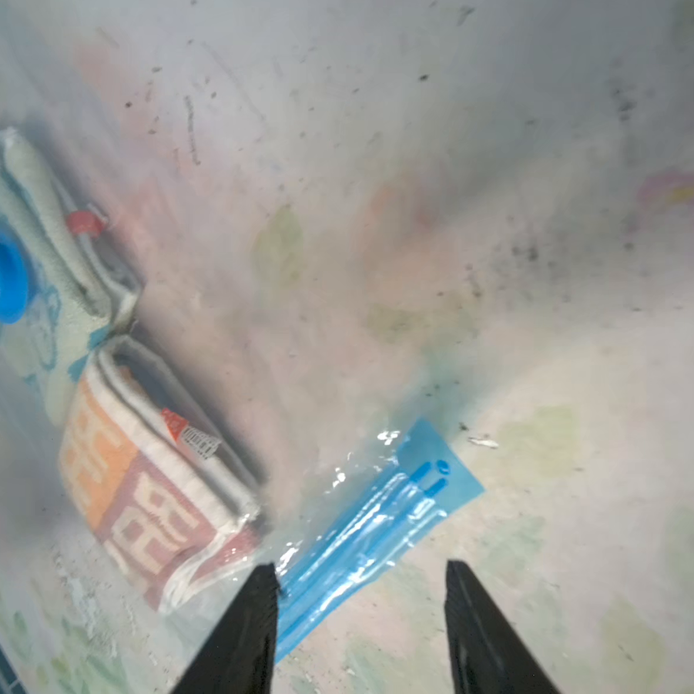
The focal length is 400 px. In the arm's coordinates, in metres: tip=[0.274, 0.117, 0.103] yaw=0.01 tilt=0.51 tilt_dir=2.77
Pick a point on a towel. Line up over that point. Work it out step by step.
Towel: pixel (159, 486)
Spot straight below the gripper: (451, 423)
Offset right in the picture ~ -0.158 m
Offset up in the picture ~ -0.058 m
Picture right, in the arm's axes = (cos(yaw), sin(yaw)) = (cos(0.01), sin(0.01)) = (1.000, 0.010)
Picture up, in the arm's axes = (-sin(yaw), cos(yaw)) = (-0.010, 1.000)
Move = offset right * picture right + offset up * picture up = -0.158 * (1.000, 0.010) + (-0.058) * (-0.010, 1.000) = (-0.157, -0.060) m
Target = tip + move = (0.274, 0.117) + (-0.157, -0.060) = (0.117, 0.057) m
Distance to move = sqrt((-0.157)**2 + (-0.060)**2) = 0.168 m
Lined up to begin with (within 0.02 m)? 0.168 >= 0.02, so no
